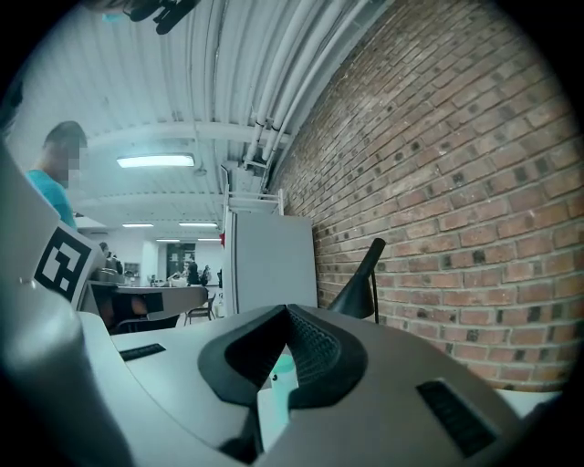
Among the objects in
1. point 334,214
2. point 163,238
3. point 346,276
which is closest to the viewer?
point 346,276

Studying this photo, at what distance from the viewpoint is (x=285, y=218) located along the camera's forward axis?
2.784 feet

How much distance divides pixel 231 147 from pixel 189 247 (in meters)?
3.185

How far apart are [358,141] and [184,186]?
10.521ft

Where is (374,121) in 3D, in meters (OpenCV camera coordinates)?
(0.398, -0.546, 0.488)

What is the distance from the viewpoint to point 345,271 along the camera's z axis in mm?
706

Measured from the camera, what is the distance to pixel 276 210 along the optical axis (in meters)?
1.611

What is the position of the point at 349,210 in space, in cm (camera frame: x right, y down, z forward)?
(30.6, -13.6, 69.3)

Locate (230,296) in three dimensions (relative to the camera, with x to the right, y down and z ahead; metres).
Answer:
(-0.307, 0.309, 0.633)

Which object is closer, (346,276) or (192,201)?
(346,276)

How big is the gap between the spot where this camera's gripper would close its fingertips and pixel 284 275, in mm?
686

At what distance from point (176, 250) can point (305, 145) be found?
4303 mm

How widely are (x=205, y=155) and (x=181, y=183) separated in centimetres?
107.9

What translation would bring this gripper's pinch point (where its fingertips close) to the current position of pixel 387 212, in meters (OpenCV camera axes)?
(0.397, -0.146, 0.385)

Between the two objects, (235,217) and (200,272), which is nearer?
(235,217)

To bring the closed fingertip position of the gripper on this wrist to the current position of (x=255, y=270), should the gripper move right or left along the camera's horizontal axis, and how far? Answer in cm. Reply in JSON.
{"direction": "left", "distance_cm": 18.2}

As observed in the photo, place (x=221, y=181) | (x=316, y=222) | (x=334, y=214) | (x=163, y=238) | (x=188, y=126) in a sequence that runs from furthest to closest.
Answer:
(x=163, y=238), (x=221, y=181), (x=188, y=126), (x=316, y=222), (x=334, y=214)

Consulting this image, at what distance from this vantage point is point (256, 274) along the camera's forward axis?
714 mm

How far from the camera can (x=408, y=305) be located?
384 mm

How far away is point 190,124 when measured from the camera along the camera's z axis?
1.132 meters

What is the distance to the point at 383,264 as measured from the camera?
0.502 metres

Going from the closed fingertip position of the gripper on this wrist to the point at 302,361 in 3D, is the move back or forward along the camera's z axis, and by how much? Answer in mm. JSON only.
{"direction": "back", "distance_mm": 29}

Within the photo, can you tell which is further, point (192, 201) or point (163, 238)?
point (163, 238)

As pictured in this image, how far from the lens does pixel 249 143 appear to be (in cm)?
173.8

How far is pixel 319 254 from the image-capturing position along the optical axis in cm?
93.4

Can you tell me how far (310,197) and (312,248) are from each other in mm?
422

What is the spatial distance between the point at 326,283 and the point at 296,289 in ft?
0.694
